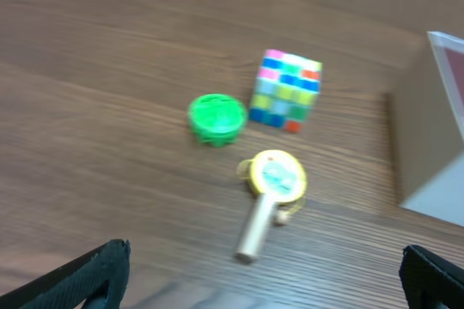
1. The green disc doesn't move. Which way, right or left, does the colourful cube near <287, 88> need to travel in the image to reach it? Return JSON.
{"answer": "left"}
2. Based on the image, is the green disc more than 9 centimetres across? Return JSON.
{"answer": false}
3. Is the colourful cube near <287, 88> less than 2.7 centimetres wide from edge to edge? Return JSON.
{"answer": false}
